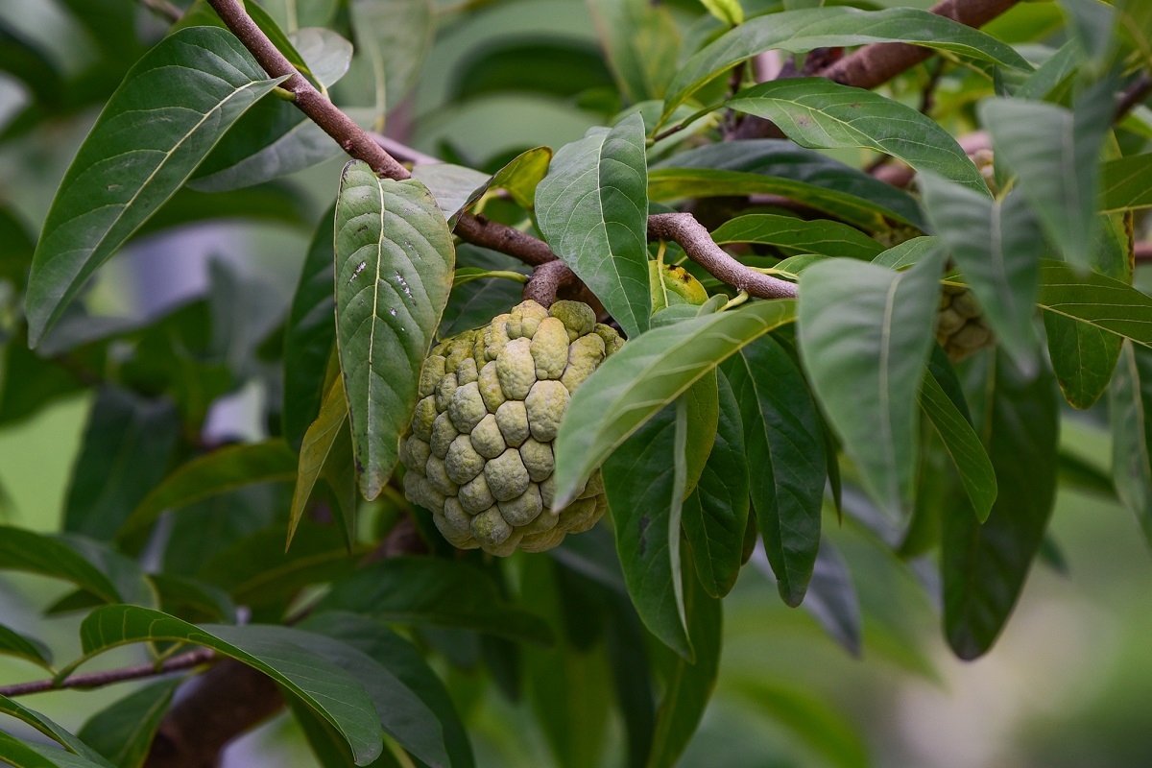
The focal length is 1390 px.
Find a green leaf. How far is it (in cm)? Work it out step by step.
Pixel: (833, 35)
Edge pixels: (678, 73), (1023, 59)
Size in pixels = √((1023 - 678)² + (73 - 59)²) = 345 px
True size ≈ 12.1 cm
Depth = focal length · true size / size in pixels = 1390 · 12.1 / 345 = 48.8 cm
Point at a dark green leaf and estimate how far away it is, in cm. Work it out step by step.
Pixel: (386, 307)
Edge pixels: (374, 496), (393, 180)
Size in pixels = √((393 - 374)² + (496 - 180)²) = 317 px
True size ≈ 9.4 cm
Depth = focal length · true size / size in pixels = 1390 · 9.4 / 317 = 41.2 cm
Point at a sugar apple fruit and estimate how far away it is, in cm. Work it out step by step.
Pixel: (503, 427)
Edge pixels: (467, 547), (540, 305)
Size in pixels = √((540 - 467)² + (547 - 305)²) = 253 px
True size ≈ 7.9 cm
Depth = focal length · true size / size in pixels = 1390 · 7.9 / 253 = 43.4 cm
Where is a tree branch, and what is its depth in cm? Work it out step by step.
Pixel: (715, 255)
Edge pixels: (650, 215), (790, 298)
Size in pixels = √((790 - 650)² + (298 - 215)²) = 163 px
True size ≈ 5.0 cm
Depth = focal length · true size / size in pixels = 1390 · 5.0 / 163 = 42.6 cm
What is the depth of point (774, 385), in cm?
46.6
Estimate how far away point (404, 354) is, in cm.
41.2
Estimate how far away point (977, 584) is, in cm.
65.2
